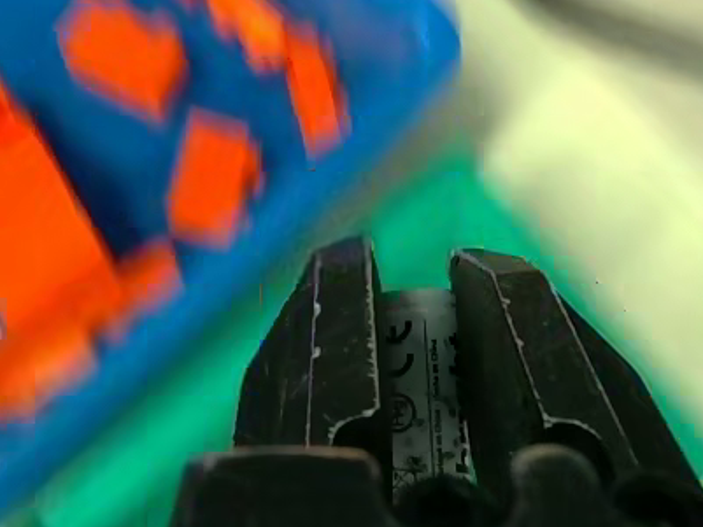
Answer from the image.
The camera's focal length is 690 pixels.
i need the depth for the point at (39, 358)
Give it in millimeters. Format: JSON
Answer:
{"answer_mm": 183}
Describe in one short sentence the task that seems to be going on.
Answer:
A gripper is holding or picking up a grey cylindrical object with printed markings, near a bin of orange pieces.
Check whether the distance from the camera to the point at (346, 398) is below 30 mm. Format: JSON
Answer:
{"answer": false}
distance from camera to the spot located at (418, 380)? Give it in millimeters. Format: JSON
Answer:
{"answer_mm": 97}
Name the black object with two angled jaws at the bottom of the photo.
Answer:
a robot gripper
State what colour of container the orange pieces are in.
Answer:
a blue container
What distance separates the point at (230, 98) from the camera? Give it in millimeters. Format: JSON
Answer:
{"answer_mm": 216}
